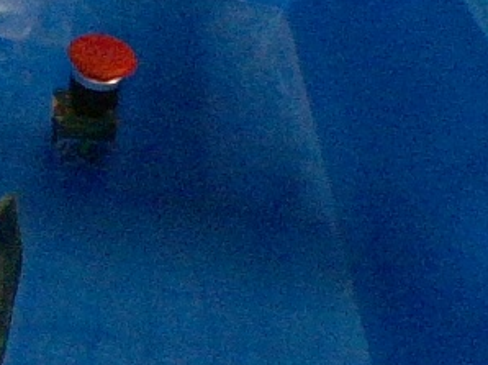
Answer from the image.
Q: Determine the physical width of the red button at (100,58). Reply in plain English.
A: The true width of the red button at (100,58) is 3.8 centimeters.
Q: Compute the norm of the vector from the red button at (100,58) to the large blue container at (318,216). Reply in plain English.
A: The distance of the red button at (100,58) from the large blue container at (318,216) is about 18.2 centimeters.
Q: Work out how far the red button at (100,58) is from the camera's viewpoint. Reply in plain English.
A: From the viewpoint of this photo, the red button at (100,58) is 37.5 centimeters away.
